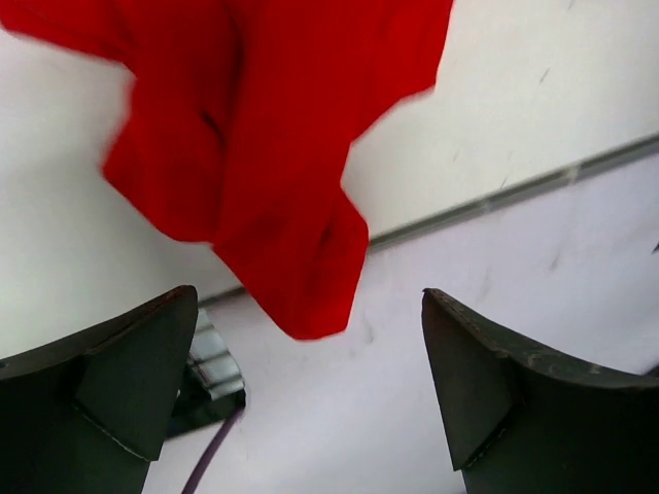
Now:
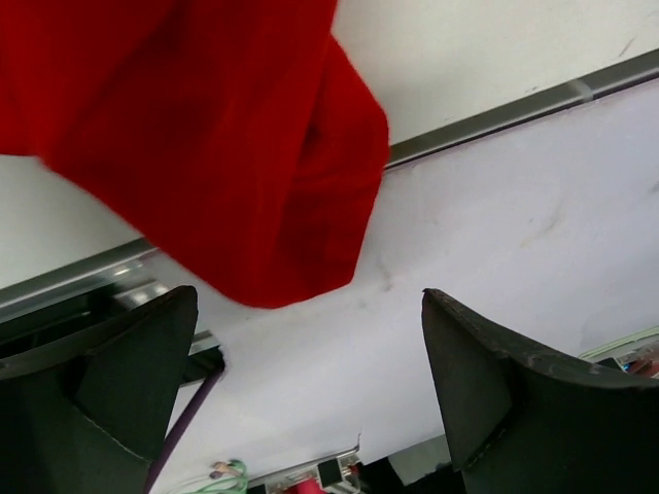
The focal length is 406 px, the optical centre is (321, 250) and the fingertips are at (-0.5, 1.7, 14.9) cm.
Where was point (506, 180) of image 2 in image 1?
[446, 259]
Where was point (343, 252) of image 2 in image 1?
[340, 308]
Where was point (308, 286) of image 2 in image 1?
[317, 330]
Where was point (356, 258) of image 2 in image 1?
[349, 311]
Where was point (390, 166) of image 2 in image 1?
[370, 249]
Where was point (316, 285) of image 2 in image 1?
[322, 330]
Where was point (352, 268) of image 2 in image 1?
[347, 318]
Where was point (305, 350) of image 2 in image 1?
[308, 394]
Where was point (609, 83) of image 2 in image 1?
[499, 199]
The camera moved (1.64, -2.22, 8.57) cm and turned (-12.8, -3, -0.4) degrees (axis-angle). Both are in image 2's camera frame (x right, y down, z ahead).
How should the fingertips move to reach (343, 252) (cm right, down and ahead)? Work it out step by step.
In image 1: (340, 308)
Lens distortion: small
Without the rotation = (340, 308) rotated by (12.8, 3, 0.4) degrees = (361, 217)
Parallax in y = 217 - 252 = -35 px
Pixels from centre = 217 - 250 = -33 px
Depth = (focal length * move down - pixels from centre * move ahead) / parallax = (406 * (-2.22) - (-33) * 8.57) / (-35) = (-901.32 - (-282.81)) / (-35) = -618.51 / (-35) = 17.7 cm
Right of the camera = (x - centre x) * depth / focal length = (343 - 321) * 17.7 / 406 = 1.0 cm
Down from the camera = (y - centre y) * depth / focal length = (252 - 250) * 17.7 / 406 = 0.1 cm
From the fingertips = (right, down, depth) - fingertips = (1.0, 0.1, 17.7) - (-0.5, 1.7, 14.9) = (1.5, -1.6, 2.8) cm
Would the fingertips close on that exact spot? no
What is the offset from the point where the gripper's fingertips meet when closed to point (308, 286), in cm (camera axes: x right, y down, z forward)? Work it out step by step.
In image 1: (317, 330)
Lens distortion: small
Without the rotation = (317, 330) rotated by (12.8, 3, 0.4) degrees = (338, 238)
Parallax in y = 238 - 286 = -48 px
Pixels from centre = 238 - 250 = -12 px
Depth = (focal length * move down - pixels from centre * move ahead) / parallax = (406 * (-2.22) - (-12) * 8.57) / (-48) = (-901.32 - (-102.84)) / (-48) = -798.48 / (-48) = 16.6 cm
Right of the camera = (x - centre x) * depth / focal length = (308 - 321) * 16.6 / 406 = -0.5 cm
Down from the camera = (y - centre y) * depth / focal length = (286 - 250) * 16.6 / 406 = 1.5 cm
From the fingertips = (right, down, depth) - fingertips = (-0.5, 1.5, 16.6) - (-0.5, 1.7, 14.9) = (0.0, -0.2, 1.7) cm
Would the fingertips close on that exact spot? maybe
